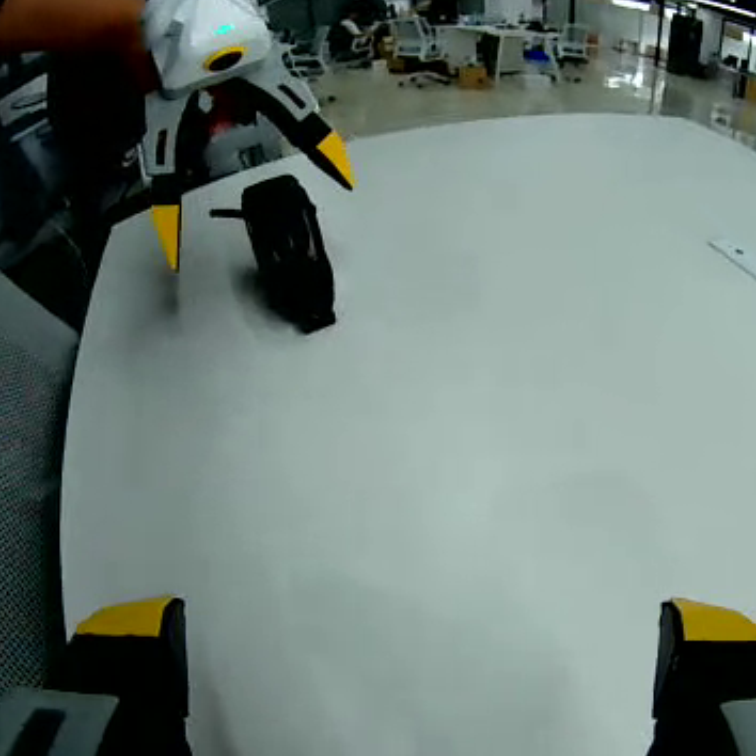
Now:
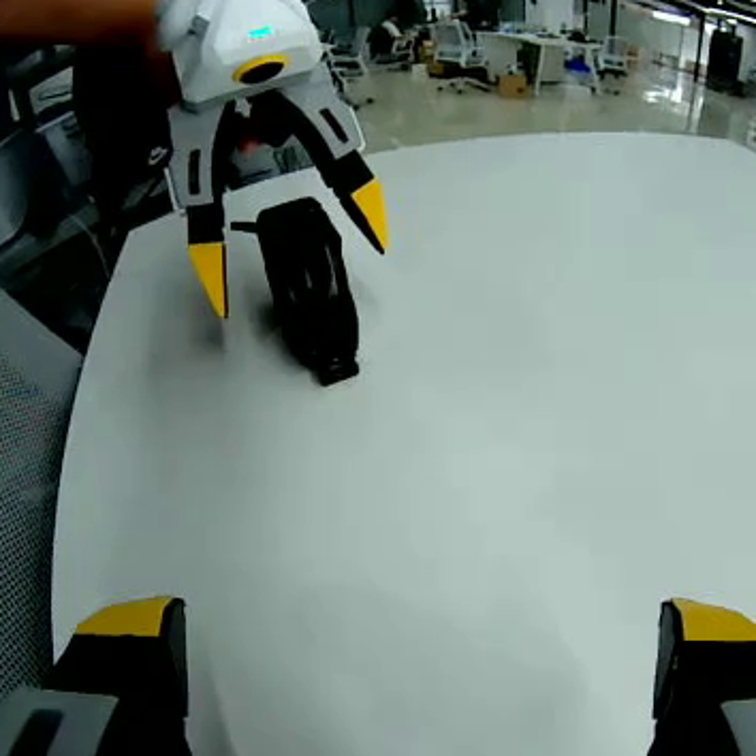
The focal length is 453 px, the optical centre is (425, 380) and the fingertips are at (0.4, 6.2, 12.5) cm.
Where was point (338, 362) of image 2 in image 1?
[318, 315]
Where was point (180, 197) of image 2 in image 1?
[149, 169]
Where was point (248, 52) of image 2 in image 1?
[215, 45]
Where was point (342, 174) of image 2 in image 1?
[306, 132]
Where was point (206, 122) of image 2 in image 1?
[174, 108]
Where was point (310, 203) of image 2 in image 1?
[287, 179]
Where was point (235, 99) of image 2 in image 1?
[200, 90]
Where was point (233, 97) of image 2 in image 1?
[200, 86]
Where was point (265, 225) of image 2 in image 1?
[248, 201]
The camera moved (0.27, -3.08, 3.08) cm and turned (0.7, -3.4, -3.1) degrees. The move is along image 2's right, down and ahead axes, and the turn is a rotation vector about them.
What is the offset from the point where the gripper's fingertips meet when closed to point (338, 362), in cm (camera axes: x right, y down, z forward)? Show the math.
In image 1: (318, 315)
Lens distortion: small
Without the rotation = (318, 315) rotated by (-0.7, 3.4, 3.1) degrees = (350, 316)
Parallax in y = 316 - 362 = -46 px
Pixels from centre = 316 - 380 = -64 px
Depth = (focal length * move down - pixels from centre * move ahead) / parallax = (453 * (-3.08) - (-64) * 3.08) / (-46) = (-1395.24 - (-197.12)) / (-46) = -1198.12 / (-46) = 26.0 cm
Right of the camera = (x - centre x) * depth / focal length = (338 - 425) * 26.0 / 453 = -5.0 cm
Down from the camera = (y - centre y) * depth / focal length = (362 - 380) * 26.0 / 453 = -1.0 cm
Offset = (right, down, depth) - fingertips = (-5.0, -1.0, 26.0) - (0.4, 6.2, 12.5) = (-5.4, -7.2, 13.5) cm
Between the fingers? no
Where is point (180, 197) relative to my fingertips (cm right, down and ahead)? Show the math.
In image 1: (149, 169)
Lens distortion: too large to triangulate
Estimated depth ~ 21.7 cm
Right of the camera ~ -14.0 cm
Down from the camera ~ -10.5 cm
Offset = (right, down, depth) - fingertips = (-14.0, -10.5, 21.7) - (0.4, 6.2, 12.5) = (-14.4, -16.7, 9.2) cm
Between the fingers? no
